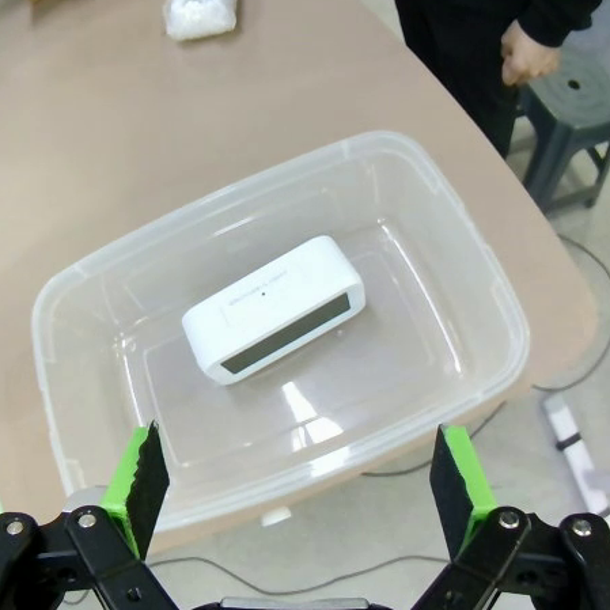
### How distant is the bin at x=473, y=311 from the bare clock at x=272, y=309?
roughly 0.149 m

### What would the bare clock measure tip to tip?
roughly 0.133 m

